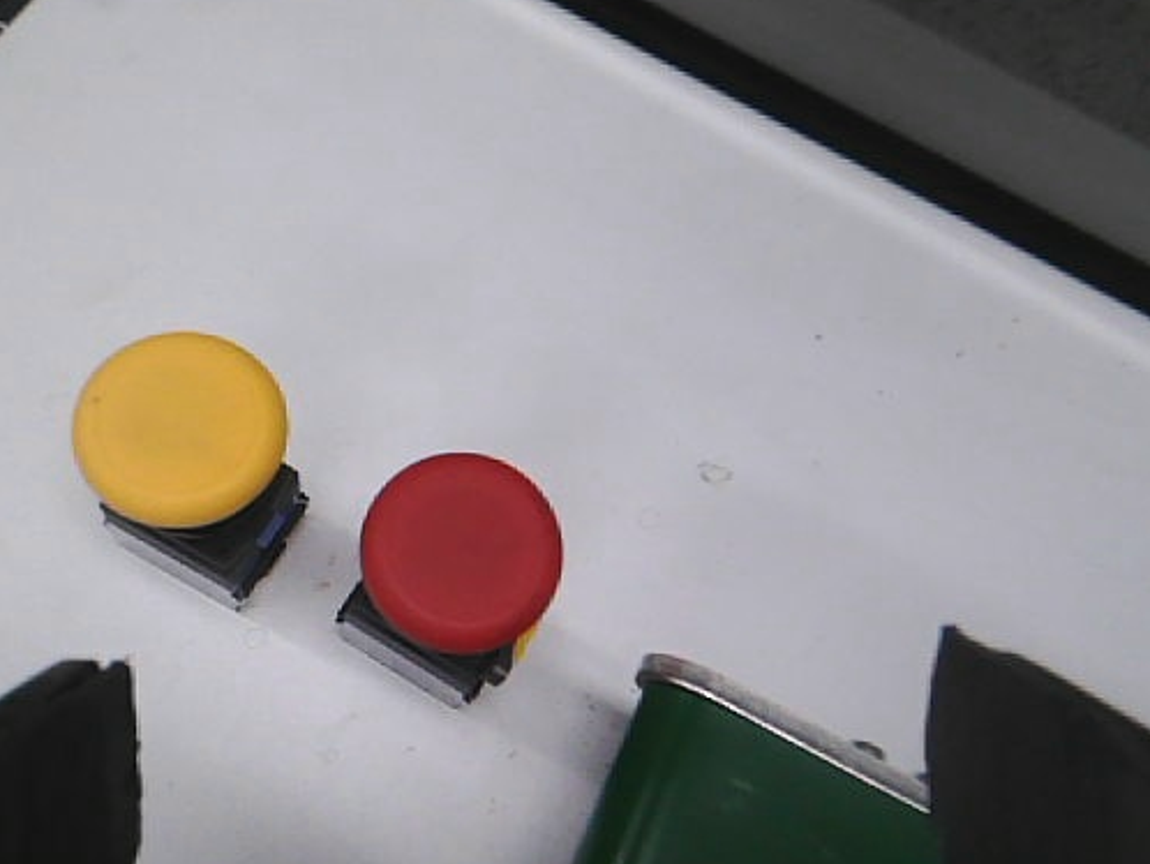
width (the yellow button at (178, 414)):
3.7 cm
